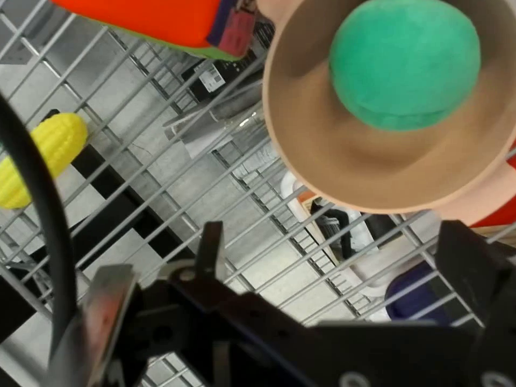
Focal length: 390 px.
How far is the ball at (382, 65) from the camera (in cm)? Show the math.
True span: about 6.6 cm
Edges: (329, 65), (480, 65)
Span in the image = 480 - 329 = 151 px
Depth = focal length * true span / span in the image = 390 * 6.6 / 151 = 17.0 cm
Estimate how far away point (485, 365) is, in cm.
7.3
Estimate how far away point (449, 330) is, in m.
0.095
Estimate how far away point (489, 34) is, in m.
0.184
